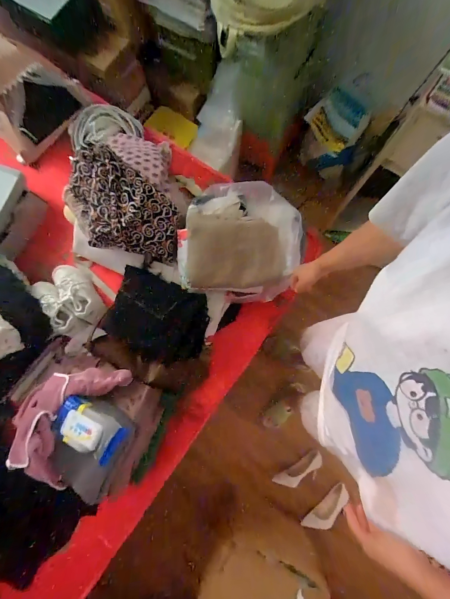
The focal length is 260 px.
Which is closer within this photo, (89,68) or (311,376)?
(311,376)

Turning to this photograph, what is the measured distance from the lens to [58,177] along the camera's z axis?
48.73 inches

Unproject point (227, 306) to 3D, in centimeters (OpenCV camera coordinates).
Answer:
(0.8, 2.2, 85.0)

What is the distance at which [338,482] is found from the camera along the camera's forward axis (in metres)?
1.235

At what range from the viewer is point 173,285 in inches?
34.35

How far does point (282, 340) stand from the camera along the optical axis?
0.884 metres

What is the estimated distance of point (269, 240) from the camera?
791 millimetres

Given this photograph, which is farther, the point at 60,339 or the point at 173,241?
the point at 60,339

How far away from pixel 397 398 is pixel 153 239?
2.331 feet

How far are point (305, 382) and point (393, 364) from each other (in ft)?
2.309

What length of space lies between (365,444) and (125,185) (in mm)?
787

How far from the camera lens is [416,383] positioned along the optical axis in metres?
0.233

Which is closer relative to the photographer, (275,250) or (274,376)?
(275,250)

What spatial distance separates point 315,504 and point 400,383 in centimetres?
128.6

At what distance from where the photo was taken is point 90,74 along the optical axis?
4.303 ft

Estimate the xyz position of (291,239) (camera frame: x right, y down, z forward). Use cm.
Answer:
(20.3, -18.2, 80.1)

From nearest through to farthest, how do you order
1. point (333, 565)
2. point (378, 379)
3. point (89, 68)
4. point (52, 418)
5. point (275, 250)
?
point (378, 379), point (52, 418), point (275, 250), point (333, 565), point (89, 68)

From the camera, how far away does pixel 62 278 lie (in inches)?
35.78

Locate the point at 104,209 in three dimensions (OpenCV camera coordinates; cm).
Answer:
(-33.4, -25.0, 72.7)

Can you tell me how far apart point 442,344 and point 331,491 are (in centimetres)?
135.0

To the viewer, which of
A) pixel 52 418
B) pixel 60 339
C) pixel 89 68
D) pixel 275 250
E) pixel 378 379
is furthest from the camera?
pixel 89 68

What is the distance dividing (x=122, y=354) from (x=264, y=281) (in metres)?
0.495

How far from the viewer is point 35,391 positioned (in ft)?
2.421
